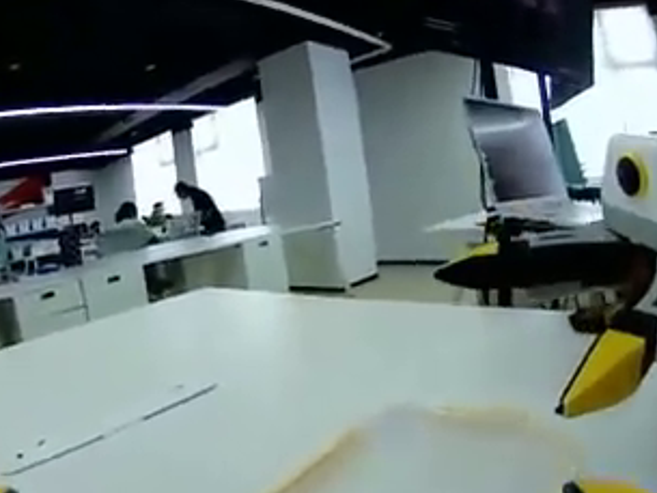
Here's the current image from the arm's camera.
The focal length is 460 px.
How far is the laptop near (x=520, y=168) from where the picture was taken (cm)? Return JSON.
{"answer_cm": 88.1}
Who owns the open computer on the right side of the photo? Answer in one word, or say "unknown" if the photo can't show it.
Unknown
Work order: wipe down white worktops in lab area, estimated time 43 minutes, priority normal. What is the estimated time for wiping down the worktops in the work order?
43 minutes
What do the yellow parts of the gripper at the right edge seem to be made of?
They seem to be made of plastic.
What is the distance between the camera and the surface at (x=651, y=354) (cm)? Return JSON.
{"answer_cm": 16.3}
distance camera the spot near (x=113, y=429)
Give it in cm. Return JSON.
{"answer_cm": 43.5}
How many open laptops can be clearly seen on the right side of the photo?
There is one open laptop on the right.
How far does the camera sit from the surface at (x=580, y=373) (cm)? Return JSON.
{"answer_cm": 15.9}
